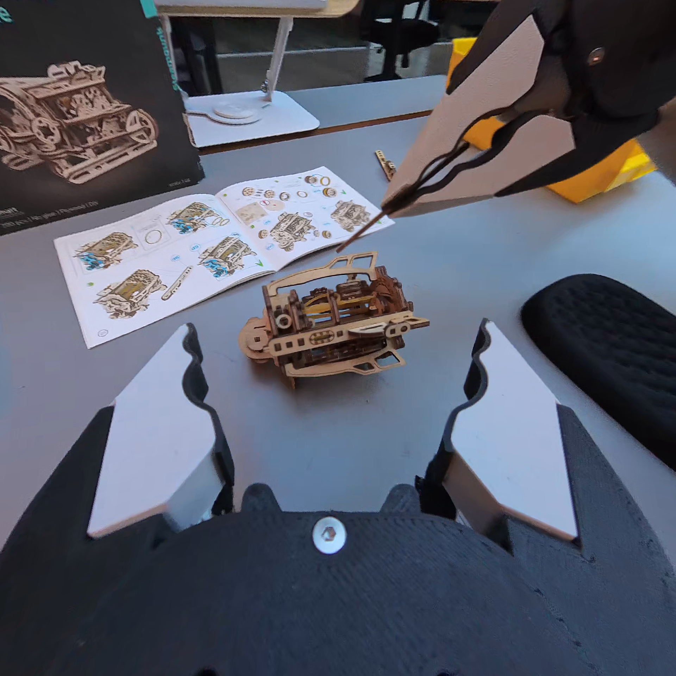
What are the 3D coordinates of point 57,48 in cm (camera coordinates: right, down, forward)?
(-20.4, -21.1, 20.7)

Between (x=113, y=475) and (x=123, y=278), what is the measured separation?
23.9 cm

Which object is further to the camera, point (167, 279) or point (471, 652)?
point (167, 279)

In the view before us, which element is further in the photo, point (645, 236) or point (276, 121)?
point (276, 121)

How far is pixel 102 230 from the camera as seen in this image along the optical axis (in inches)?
10.75

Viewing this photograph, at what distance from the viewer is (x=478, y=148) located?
0.452 meters

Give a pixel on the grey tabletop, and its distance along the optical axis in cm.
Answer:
[330, 439], 18.4 cm

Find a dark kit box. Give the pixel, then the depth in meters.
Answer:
[84, 110], 0.237 meters

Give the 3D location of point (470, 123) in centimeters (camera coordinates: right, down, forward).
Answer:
(7.1, -11.5, 15.2)

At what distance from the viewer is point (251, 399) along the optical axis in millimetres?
195

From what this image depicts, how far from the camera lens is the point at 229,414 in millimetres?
188

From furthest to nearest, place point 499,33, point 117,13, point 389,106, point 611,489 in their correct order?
1. point 389,106
2. point 117,13
3. point 499,33
4. point 611,489

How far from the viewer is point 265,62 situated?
3163 millimetres

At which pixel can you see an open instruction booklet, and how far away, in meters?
[205,248], 0.264 meters

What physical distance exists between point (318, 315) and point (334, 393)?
2.51 inches

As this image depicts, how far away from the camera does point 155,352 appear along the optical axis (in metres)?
0.209

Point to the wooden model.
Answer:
(330,321)

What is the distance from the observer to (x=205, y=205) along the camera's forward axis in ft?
0.988

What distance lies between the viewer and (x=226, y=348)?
0.216m

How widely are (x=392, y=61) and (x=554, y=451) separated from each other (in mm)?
2785

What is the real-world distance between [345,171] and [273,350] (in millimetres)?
324
